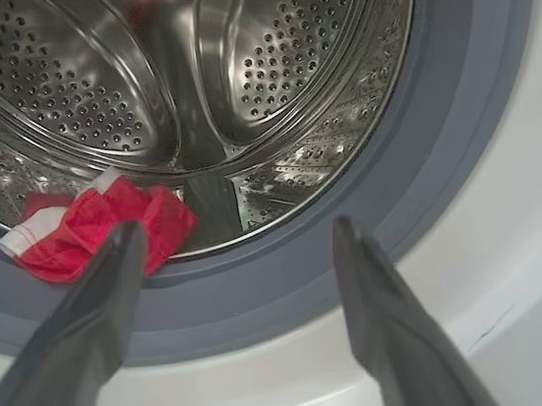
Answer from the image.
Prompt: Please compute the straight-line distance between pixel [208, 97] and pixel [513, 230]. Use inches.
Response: Around 15.1 inches.

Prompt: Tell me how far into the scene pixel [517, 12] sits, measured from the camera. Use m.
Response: 0.204 metres from the camera.

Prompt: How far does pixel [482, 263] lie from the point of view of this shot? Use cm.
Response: Estimated at 28.0 centimetres.

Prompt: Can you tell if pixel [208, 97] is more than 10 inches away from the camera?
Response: Yes

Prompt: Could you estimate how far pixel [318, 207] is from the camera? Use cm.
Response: About 30.6 centimetres.

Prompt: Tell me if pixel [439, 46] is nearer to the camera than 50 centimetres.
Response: Yes

